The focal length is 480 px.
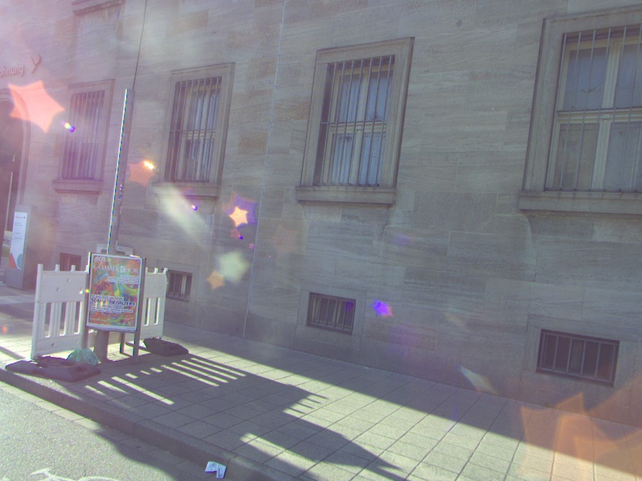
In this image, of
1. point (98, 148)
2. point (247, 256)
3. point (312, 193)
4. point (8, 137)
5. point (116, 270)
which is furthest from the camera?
point (8, 137)

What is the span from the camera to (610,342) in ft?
19.5

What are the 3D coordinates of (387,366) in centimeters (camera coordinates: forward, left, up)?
(700, -96, -177)

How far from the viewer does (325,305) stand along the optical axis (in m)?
7.89

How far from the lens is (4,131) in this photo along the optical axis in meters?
13.6

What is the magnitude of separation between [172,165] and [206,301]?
8.85 feet

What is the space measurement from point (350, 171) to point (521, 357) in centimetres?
354

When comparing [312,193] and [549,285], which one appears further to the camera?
[312,193]

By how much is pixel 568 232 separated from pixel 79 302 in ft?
19.7

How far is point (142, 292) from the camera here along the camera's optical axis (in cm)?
564

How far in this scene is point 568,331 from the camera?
19.9ft

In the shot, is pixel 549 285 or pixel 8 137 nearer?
pixel 549 285

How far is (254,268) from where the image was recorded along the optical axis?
8291mm

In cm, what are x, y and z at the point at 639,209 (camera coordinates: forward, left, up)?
(582, -364, 33)

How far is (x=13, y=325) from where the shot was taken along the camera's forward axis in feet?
23.8

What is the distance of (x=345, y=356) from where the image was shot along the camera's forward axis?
733cm

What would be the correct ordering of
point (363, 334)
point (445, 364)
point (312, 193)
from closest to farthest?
point (445, 364)
point (363, 334)
point (312, 193)

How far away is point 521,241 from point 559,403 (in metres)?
1.98

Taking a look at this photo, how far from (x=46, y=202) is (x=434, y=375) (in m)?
9.77

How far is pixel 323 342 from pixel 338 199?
2174 mm

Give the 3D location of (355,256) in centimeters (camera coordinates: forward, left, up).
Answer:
(745, -51, -25)

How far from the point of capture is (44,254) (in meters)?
11.1

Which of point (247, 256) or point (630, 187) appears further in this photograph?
point (247, 256)
